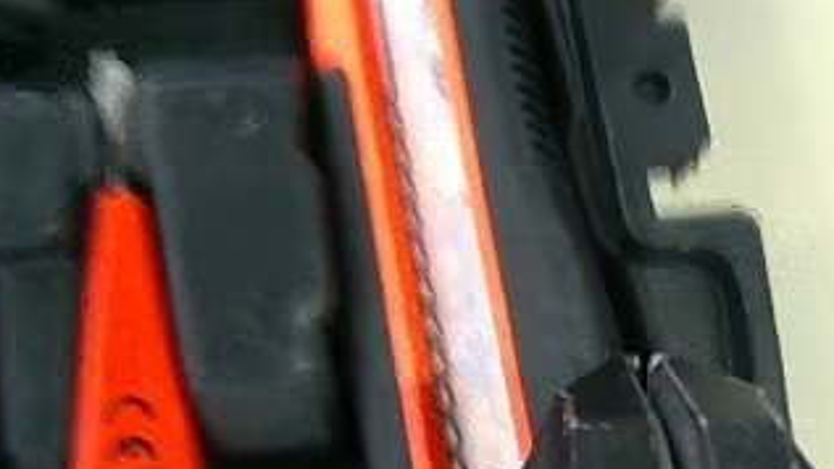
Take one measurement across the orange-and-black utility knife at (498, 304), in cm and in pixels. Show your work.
True size ≈ 3.0 cm
Edge pixels: (354, 320), (602, 293)
Size in pixels = √((602 - 354)² + (320 - 293)²) = 249 px
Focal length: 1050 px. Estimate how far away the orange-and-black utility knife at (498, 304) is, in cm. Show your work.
Distance from the camera = focal length × true size / size in pixels = 1050 × 3.0 / 249 = 12.7 cm
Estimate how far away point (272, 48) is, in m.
0.140
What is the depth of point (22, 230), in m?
0.119
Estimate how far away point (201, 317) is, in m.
0.118
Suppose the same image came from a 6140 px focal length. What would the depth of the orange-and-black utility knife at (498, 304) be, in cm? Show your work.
Distance from the camera = focal length × true size / size in pixels = 6140 × 3.0 / 249 = 74.0 cm
